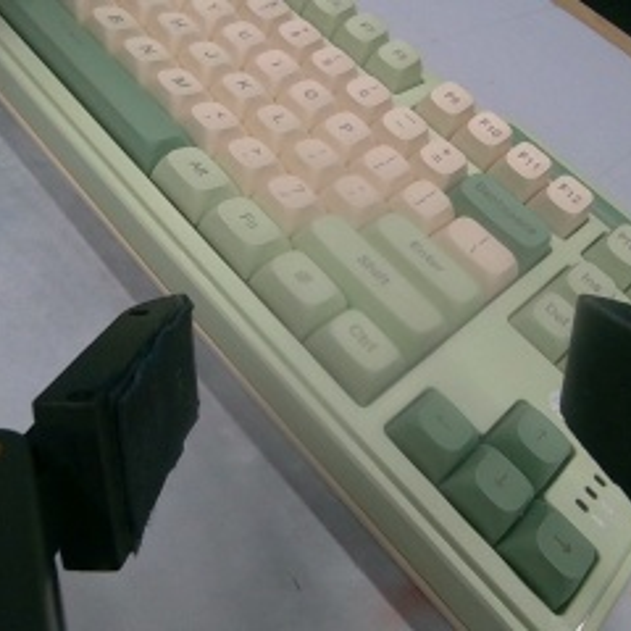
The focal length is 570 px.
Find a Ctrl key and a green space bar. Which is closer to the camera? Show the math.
Ctrl key: pixel (350, 345), depth: about 14.7 cm
Green space bar: pixel (106, 88), depth: about 17.7 cm
Comparison: 14.7 < 17.7
Answer: Ctrl key
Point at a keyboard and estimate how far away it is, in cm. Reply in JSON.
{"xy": [385, 240], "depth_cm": 17.1}
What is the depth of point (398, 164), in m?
0.191
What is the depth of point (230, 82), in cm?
19.3
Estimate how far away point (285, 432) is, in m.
0.154
